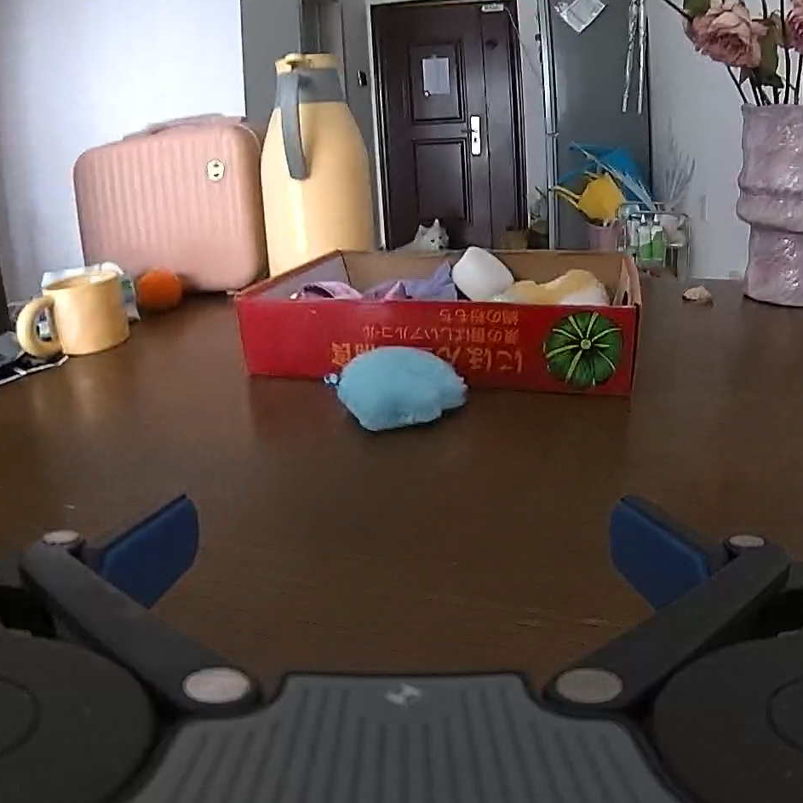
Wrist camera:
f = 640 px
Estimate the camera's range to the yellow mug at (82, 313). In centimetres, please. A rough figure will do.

About 62 cm

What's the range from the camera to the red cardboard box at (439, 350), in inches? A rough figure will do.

About 19 in

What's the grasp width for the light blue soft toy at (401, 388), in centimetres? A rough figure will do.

About 8 cm

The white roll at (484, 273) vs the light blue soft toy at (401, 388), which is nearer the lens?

The light blue soft toy

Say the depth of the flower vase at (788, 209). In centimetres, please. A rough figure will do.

About 62 cm

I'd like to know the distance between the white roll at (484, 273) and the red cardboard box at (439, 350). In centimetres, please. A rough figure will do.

About 17 cm

